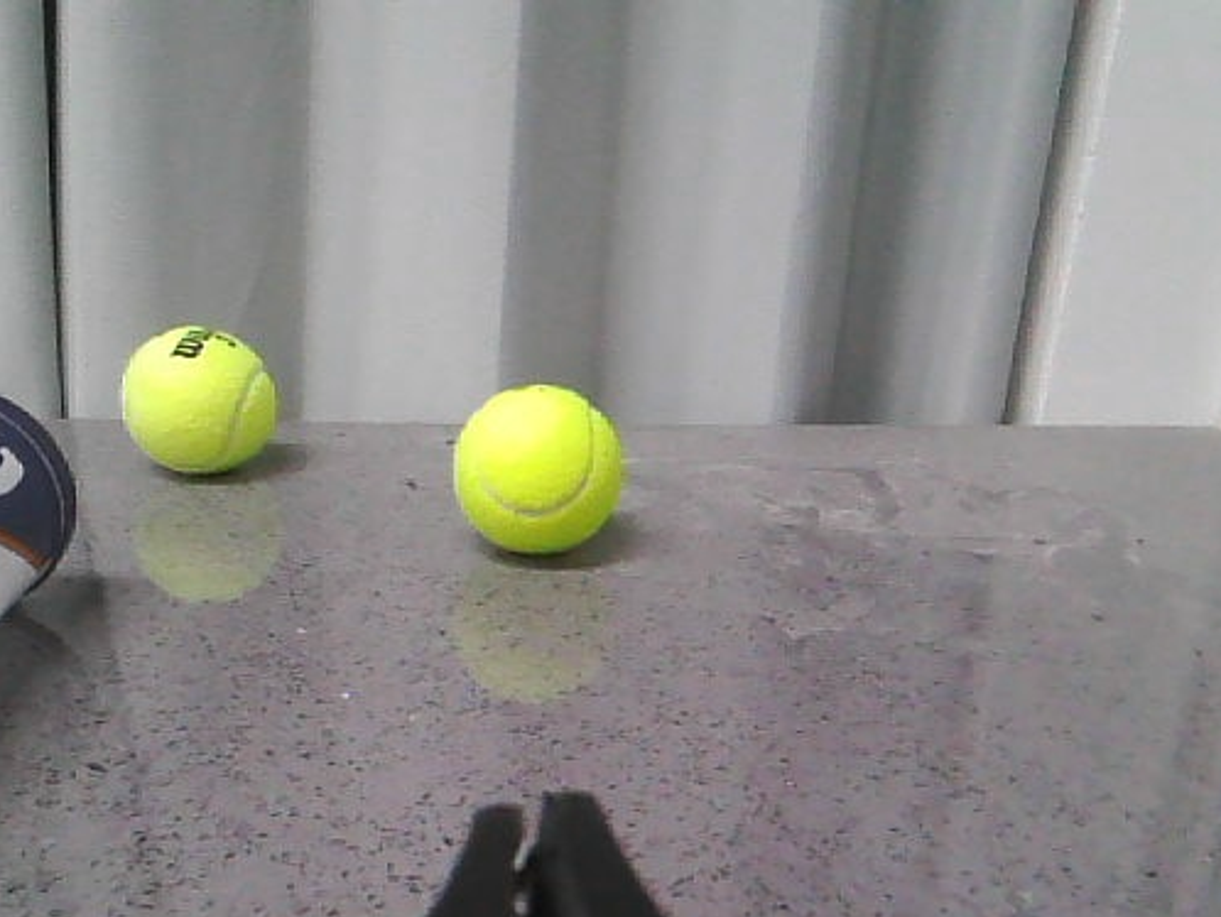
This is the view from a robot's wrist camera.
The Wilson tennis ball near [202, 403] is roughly 67 mm across.
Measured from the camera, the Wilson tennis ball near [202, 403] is 534 mm away.
